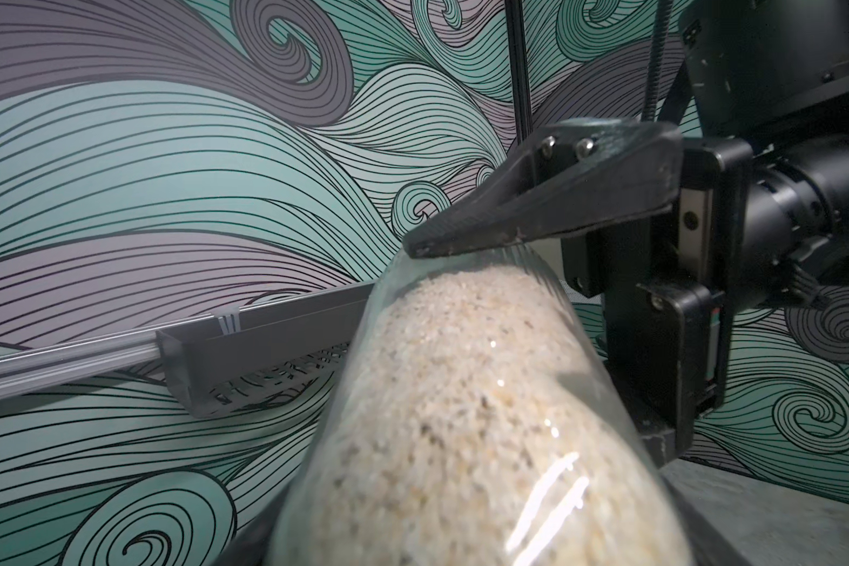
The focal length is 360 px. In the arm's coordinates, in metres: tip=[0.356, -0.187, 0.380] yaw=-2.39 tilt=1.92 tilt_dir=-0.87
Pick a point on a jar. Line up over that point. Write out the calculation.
Jar: pixel (465, 426)
Going straight down, the gripper lands at: (472, 485)
Offset right in the image ≈ 0.002 m
Offset up in the image ≈ -0.028 m, after correcting for the viewing angle (in raw pixels, the point is above the landing spot)
Image right, in the arm's axes = (cos(yaw), sin(yaw)) = (cos(-2.39), sin(-2.39)) = (-0.731, -0.683)
Image up, in the arm's axes = (-sin(yaw), cos(yaw)) = (0.683, -0.731)
Move = offset right × image right + offset up × image up = 0.002 × (-0.731, -0.683) + (-0.028) × (0.683, -0.731) = (-0.021, 0.019) m
Target = tip + move = (0.356, -0.187) + (-0.021, 0.019) = (0.335, -0.168) m
Length of the move = √((-0.021)² + 0.019²) = 0.028 m
Lined up before the move (within 0.02 m)? 0.028 ≥ 0.02, so no
